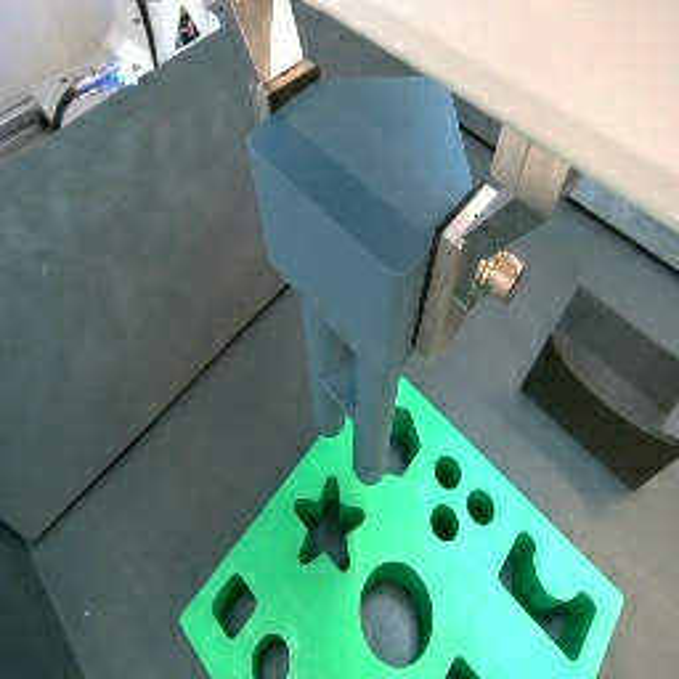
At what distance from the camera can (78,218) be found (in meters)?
0.53

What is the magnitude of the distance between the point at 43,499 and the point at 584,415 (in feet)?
1.61

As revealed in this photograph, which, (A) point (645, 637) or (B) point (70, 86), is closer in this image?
(A) point (645, 637)

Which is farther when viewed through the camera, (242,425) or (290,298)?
(290,298)

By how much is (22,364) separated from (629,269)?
0.69 m

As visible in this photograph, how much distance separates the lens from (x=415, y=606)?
33.4 cm

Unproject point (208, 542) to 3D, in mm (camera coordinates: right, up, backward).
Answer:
(-109, -132, -364)

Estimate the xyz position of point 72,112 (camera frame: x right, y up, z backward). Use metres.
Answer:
(-0.450, 0.300, -0.715)

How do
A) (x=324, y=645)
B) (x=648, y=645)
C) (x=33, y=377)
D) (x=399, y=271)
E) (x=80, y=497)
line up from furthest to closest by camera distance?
(x=33, y=377), (x=80, y=497), (x=648, y=645), (x=324, y=645), (x=399, y=271)

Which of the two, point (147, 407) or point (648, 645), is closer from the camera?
point (648, 645)

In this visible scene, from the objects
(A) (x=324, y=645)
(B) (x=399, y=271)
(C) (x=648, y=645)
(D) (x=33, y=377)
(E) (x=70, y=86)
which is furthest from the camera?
(E) (x=70, y=86)

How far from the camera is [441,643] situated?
0.28 m

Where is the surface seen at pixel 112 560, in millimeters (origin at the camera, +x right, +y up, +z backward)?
(-190, -143, -358)

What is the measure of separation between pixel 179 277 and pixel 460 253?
42.1cm

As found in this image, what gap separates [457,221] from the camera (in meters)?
0.12

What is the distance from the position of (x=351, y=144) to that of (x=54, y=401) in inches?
15.81

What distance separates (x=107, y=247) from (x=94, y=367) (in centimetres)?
13.0

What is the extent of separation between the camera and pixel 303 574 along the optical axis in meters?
0.30

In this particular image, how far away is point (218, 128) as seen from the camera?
60.1 centimetres

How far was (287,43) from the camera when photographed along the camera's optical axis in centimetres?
14.6

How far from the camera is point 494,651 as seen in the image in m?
0.28

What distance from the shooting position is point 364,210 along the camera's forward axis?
130mm

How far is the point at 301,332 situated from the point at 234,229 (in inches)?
5.41
